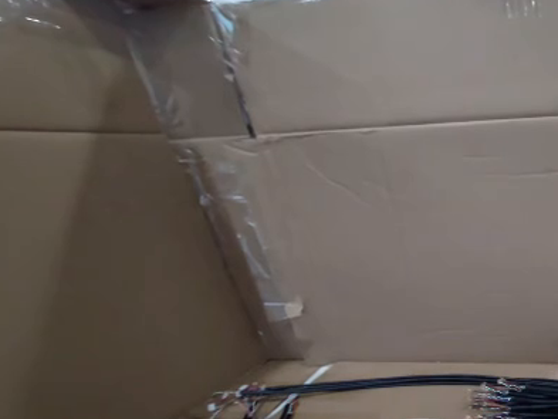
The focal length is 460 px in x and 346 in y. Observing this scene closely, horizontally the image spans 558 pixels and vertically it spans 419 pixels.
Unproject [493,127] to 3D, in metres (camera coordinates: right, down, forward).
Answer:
(0.226, -0.137, 0.524)

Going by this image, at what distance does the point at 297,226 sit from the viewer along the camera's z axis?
2.301 ft

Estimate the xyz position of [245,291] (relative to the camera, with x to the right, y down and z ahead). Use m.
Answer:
(-0.056, 0.171, 0.827)

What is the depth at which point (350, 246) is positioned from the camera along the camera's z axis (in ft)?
2.20

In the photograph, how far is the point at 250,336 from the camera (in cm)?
82.2

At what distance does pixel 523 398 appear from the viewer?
1.487 feet

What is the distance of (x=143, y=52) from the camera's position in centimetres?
75.4

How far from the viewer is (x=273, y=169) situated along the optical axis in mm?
688

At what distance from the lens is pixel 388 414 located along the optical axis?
20.98 inches

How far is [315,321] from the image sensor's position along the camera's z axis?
742 millimetres

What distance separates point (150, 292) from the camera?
69.0 cm
